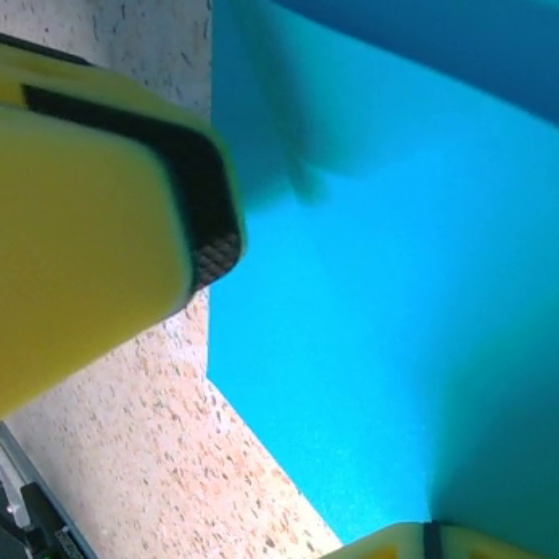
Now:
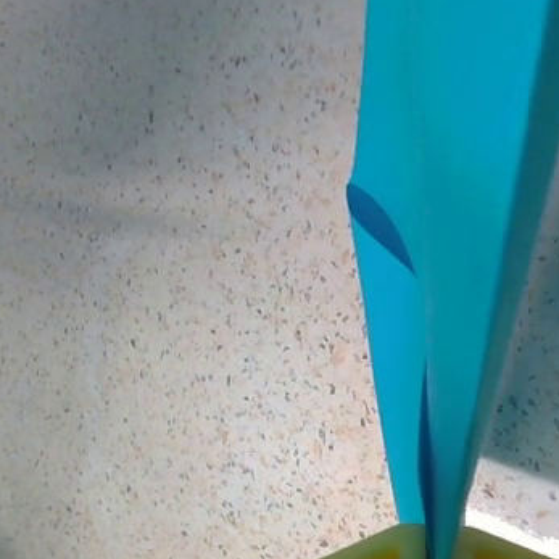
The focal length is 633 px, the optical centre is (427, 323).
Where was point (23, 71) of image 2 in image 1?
out of view
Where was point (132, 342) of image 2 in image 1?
hidden
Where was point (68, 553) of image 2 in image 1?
[78, 474]
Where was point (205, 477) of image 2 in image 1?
[143, 416]
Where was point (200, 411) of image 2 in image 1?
hidden
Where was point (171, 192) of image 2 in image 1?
out of view
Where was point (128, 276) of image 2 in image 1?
hidden
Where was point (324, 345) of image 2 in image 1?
hidden
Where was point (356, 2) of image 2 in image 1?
out of view
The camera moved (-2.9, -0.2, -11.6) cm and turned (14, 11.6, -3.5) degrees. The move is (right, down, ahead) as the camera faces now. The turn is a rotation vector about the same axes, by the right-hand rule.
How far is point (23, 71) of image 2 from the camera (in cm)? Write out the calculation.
Same point in image 1: out of view, so can't triangulate
Depth ≈ 34.9 cm
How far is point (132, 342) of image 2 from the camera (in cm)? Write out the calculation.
Same point in image 1: hidden, so can't triangulate
Depth ≈ 30.2 cm
